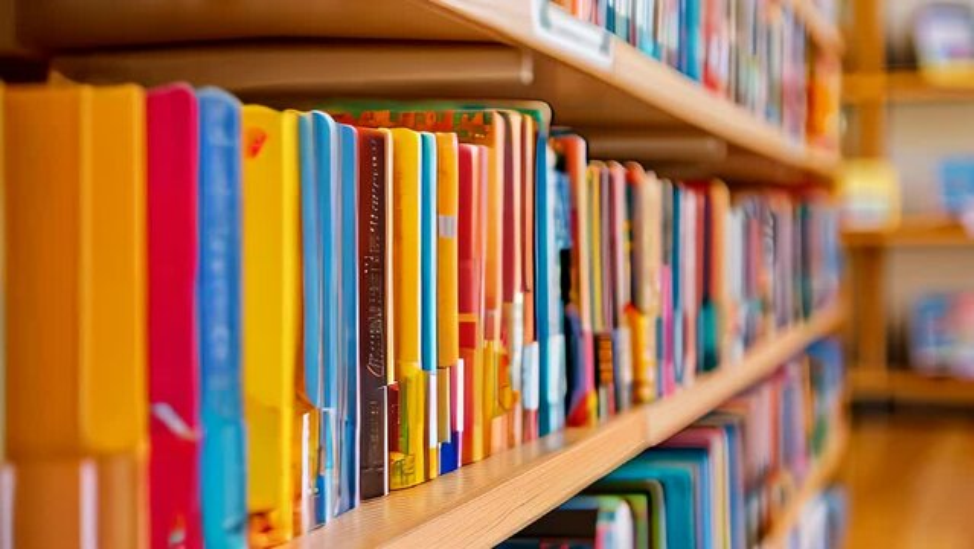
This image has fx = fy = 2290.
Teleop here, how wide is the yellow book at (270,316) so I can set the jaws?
0.03 m
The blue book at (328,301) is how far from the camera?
1.37 m
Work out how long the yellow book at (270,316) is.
0.24 m
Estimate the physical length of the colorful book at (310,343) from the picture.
0.24 m
